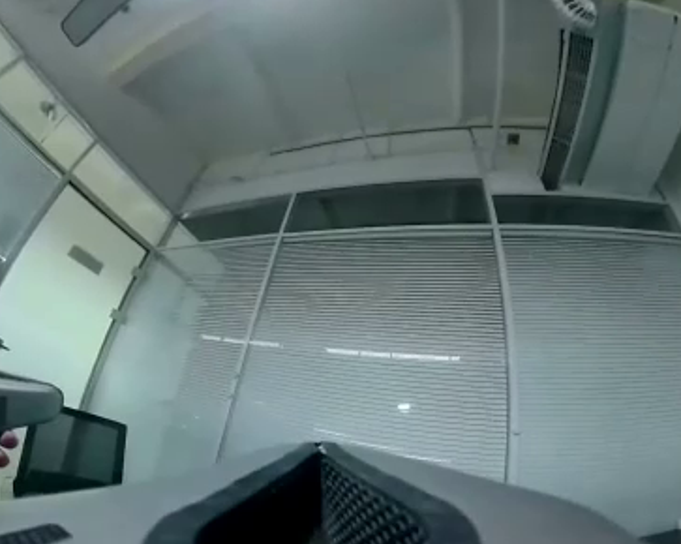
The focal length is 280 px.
Q: Please tell me the depth of the spot at x=379, y=359 as seen from the camera. Roughly is fine. Reply in plain English.
A: The photo places the spot at x=379, y=359 at a depth of 1.3 meters.
Q: Please tell me the depth of the spot at x=468, y=242 as seen from the camera. Roughly is fine. Reply in plain English.
A: The photo places the spot at x=468, y=242 at a depth of 1.5 meters.
Q: Please tell me the depth of the spot at x=477, y=57 as seen from the camera. Roughly is fine. Reply in plain English.
A: The photo places the spot at x=477, y=57 at a depth of 1.6 meters.
Q: Please tell me the depth of the spot at x=244, y=319 as seen from the camera. Roughly is fine. Reply in plain English.
A: The photo places the spot at x=244, y=319 at a depth of 1.6 meters.
Q: Please tell me the depth of the spot at x=546, y=152 as seen from the camera. Roughly is fine. Reply in plain English.
A: The photo places the spot at x=546, y=152 at a depth of 1.5 meters.
